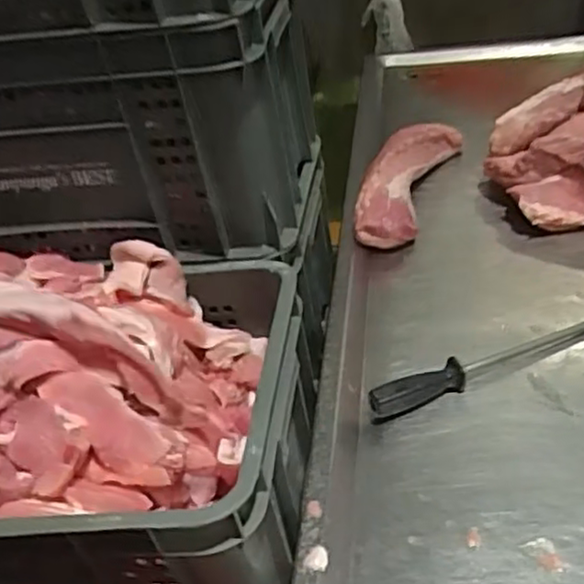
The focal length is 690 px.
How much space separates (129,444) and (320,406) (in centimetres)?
23.9

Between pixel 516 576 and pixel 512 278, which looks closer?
pixel 516 576

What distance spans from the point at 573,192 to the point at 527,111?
0.798 ft

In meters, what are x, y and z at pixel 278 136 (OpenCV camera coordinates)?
(-0.012, -0.168, 0.787)

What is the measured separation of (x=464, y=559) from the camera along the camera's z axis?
2.048ft

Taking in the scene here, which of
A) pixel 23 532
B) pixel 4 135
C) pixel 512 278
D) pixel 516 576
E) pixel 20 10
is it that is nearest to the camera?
pixel 23 532

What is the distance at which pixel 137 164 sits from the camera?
76.6 centimetres

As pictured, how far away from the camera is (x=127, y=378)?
63.5cm

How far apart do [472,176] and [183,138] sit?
29.86 inches

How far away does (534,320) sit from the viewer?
89.5cm

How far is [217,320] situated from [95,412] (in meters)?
0.234

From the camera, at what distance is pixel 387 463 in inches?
28.97

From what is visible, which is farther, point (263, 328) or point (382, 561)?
point (263, 328)

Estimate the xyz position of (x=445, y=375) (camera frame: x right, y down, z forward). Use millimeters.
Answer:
(183, 99, 800)

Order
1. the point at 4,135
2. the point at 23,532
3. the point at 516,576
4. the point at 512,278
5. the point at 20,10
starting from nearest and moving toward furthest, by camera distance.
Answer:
the point at 23,532 < the point at 516,576 < the point at 20,10 < the point at 4,135 < the point at 512,278

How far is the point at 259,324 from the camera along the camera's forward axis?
0.819 meters

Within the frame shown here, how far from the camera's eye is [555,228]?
3.547ft

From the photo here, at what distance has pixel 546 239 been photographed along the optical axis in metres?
1.086

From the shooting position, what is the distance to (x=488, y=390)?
809 millimetres

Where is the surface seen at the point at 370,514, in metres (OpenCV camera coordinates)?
(0.080, 0.230, 0.686)

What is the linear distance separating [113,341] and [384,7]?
1957 millimetres

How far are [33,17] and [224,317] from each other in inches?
13.47
